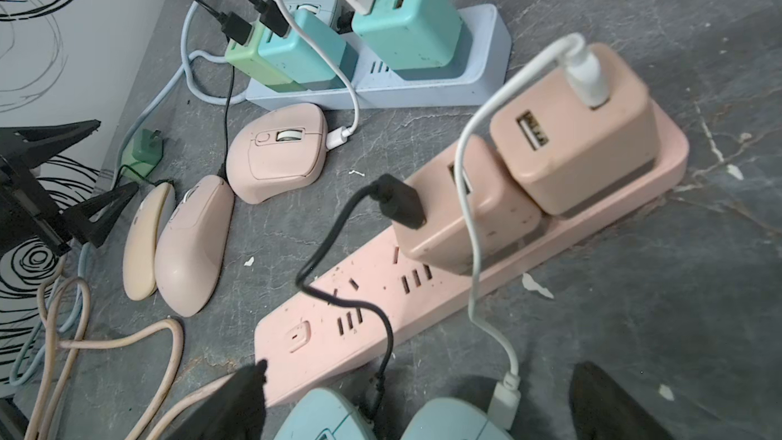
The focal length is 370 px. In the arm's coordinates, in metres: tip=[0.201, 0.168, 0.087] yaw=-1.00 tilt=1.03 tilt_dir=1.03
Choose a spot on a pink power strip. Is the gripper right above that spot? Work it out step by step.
Pink power strip: pixel (314, 339)
Spot straight below the gripper: (537, 368)
Gap right in the picture ~ -0.104 m
Gap up in the picture ~ 0.011 m
Picture right, in the arm's axes = (cos(yaw), sin(yaw)) = (cos(-1.00), sin(-1.00)) = (0.540, -0.841)
Picture up, in the arm's axes = (-sin(yaw), cos(yaw)) = (0.841, 0.540)
Move = gap right * picture right + gap up * picture up = -0.104 * (0.540, -0.841) + 0.011 * (0.841, 0.540) = (-0.047, 0.093) m
Target = tip + move = (0.201, 0.168) + (-0.047, 0.093) = (0.154, 0.261) m
Length of the move = sqrt((-0.047)**2 + 0.093**2) = 0.104 m
Lined up (within 0.02 m)? 0.104 >= 0.02, so no
